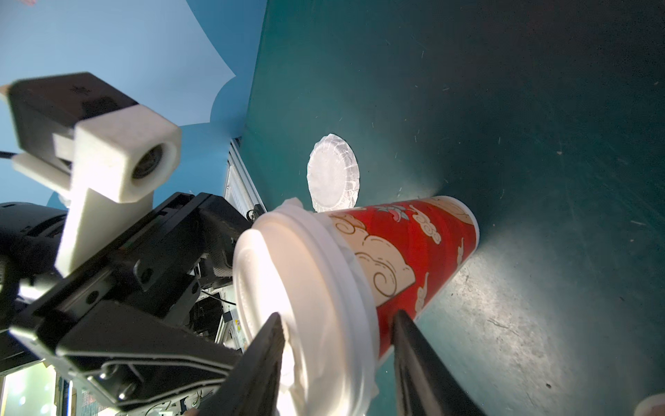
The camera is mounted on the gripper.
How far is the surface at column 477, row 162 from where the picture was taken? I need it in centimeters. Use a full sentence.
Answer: The distance from the camera to the surface at column 477, row 162 is 19.4 centimeters.
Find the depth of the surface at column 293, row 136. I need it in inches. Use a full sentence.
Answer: The z-distance from the camera to the surface at column 293, row 136 is 15.9 inches.
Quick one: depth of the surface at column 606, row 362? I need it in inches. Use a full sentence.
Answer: Looking through the camera, the surface at column 606, row 362 is about 5.9 inches away.
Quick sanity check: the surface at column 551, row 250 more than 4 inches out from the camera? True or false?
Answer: True
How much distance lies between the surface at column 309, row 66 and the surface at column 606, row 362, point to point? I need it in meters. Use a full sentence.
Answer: The actual distance between the surface at column 309, row 66 and the surface at column 606, row 362 is close to 0.406 meters.
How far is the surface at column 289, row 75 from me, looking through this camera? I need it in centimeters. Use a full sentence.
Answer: Relative to the camera, the surface at column 289, row 75 sits at a depth of 39.4 centimeters.
